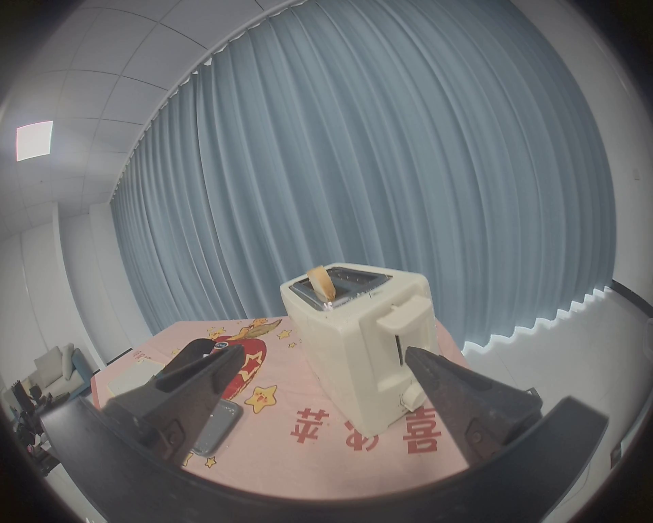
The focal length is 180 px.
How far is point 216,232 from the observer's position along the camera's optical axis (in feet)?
3.770

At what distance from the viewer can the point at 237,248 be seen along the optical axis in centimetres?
115.2

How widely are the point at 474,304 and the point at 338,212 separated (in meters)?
0.950

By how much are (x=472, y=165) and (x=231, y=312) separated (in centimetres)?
187.0

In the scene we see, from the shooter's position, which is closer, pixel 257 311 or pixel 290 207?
pixel 290 207

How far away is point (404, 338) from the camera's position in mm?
145

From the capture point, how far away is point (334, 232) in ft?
2.998

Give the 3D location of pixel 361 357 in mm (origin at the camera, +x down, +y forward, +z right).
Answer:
(73, 124, 27)

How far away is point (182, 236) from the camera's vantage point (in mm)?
1314

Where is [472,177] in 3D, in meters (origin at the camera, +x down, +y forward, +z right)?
(-0.410, 0.657, 0.714)

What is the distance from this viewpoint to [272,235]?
1029mm

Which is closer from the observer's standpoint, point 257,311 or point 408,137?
point 408,137

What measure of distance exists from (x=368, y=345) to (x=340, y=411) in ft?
0.495

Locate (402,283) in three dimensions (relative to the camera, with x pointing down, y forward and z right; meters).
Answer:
(0.022, 0.167, 0.075)

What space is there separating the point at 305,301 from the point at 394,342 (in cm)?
10.9

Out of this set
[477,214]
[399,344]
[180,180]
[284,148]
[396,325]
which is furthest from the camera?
[180,180]

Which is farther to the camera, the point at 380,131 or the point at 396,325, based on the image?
the point at 380,131

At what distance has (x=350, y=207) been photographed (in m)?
0.911

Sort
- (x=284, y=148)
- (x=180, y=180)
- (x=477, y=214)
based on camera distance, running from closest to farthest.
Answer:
(x=477, y=214), (x=284, y=148), (x=180, y=180)

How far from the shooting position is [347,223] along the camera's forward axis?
91.5 cm

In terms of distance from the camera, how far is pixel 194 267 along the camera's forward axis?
1349 mm

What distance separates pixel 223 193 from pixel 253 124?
0.505 meters

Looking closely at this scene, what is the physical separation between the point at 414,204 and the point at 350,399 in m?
0.862
